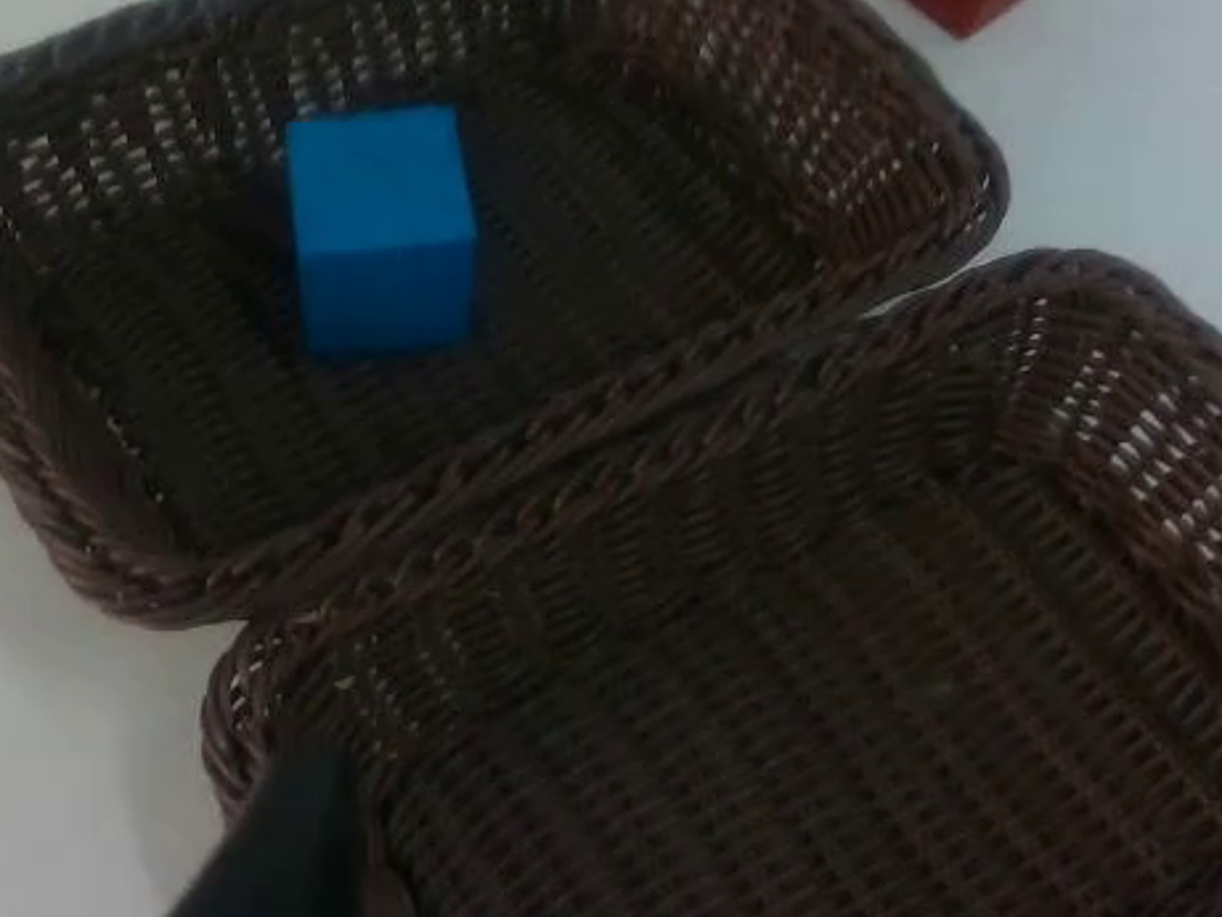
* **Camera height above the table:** 42.3cm
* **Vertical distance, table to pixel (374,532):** 7.2cm
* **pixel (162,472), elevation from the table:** 1.5cm
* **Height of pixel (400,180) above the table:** 6.9cm
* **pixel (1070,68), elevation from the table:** 0.0cm
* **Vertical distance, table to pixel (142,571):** 7.2cm
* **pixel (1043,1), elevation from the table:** 0.0cm
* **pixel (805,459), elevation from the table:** 4.2cm
